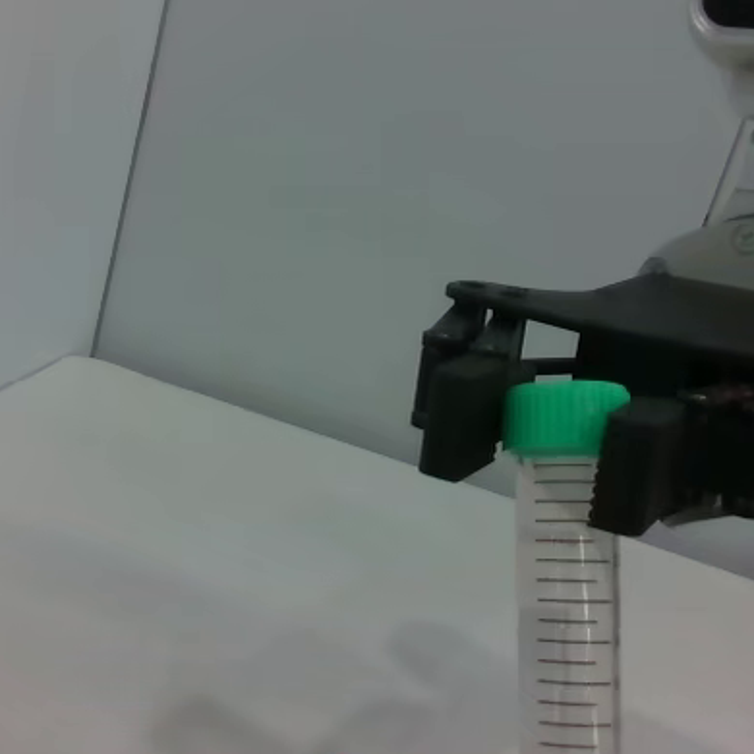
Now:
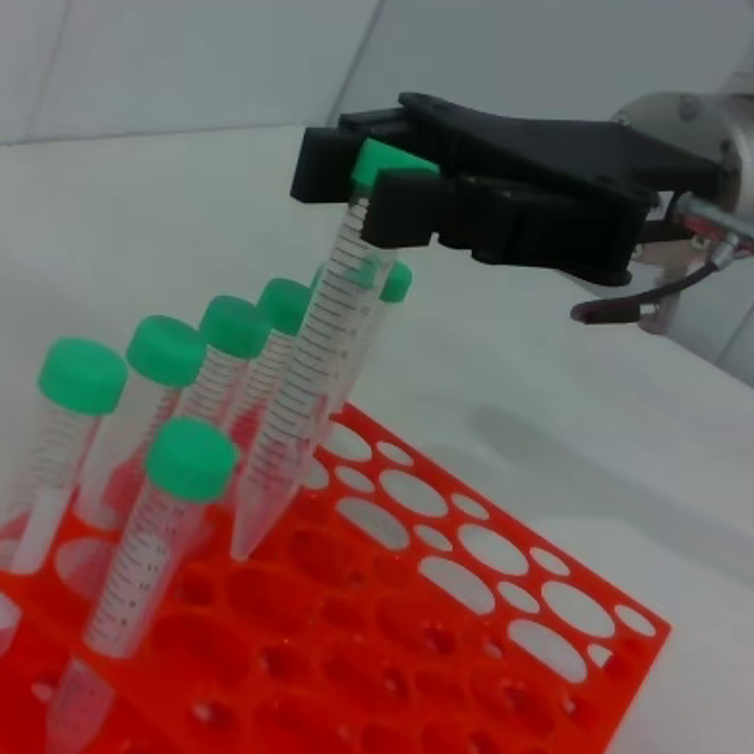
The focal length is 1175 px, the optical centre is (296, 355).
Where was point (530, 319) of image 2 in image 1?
[404, 553]
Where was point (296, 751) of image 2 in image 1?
out of view
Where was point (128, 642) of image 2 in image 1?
out of view
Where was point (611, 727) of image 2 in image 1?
out of view
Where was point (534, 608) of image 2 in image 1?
out of view
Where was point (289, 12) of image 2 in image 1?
[25, 250]
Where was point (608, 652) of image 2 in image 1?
out of view
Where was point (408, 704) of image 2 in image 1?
out of view
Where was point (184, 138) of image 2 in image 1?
out of view
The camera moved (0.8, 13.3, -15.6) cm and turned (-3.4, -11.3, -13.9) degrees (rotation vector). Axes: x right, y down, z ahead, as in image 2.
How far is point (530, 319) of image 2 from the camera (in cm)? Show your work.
Same point in image 1: (404, 553)
Lens distortion: small
Without the rotation = (404, 553) rotated by (3.4, 11.3, 13.9) degrees = (596, 537)
Parallax in y = 537 − 319 = 218 px
Pixels from centre = 537 − 355 = 182 px
Depth = (focal length × move down − pixels from centre × move ahead) ÷ parallax = (1175 × 13.3 − 182 × (-15.6)) ÷ 218 = (15627.5 − (-2839.2)) ÷ 218 = 18466.7 ÷ 218 = 84.7 cm
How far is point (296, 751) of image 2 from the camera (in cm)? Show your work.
Same point in image 1: out of view, so can't triangulate
Depth by eye ≈ 31.1 cm
